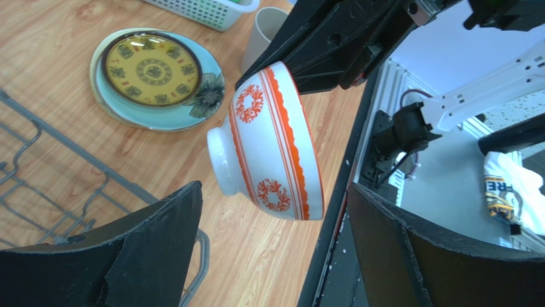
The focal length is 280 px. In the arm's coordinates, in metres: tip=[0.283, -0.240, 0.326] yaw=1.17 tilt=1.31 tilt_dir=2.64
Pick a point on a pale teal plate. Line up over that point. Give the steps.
Pale teal plate: pixel (163, 120)
Where the gripper would land: (268, 196)
Offset right in the image ~ -0.084 m
Offset up in the image ~ 0.177 m
Image right, in the arm's axes = (cos(yaw), sin(yaw)) = (cos(1.17), sin(1.17)) = (0.390, 0.921)
Image up, in the arm's axes = (-sin(yaw), cos(yaw)) = (-0.921, 0.390)
Move = offset right * image right + offset up * image up = -0.084 * (0.390, 0.921) + 0.177 * (-0.921, 0.390) = (-0.196, -0.008) m
New position = tip + move = (0.283, -0.240) + (-0.196, -0.008) = (0.087, -0.248) m
Length of the move = sqrt((-0.196)**2 + (-0.008)**2) = 0.196 m
Lined up already (within 0.02 m)? 0.196 >= 0.02, so no
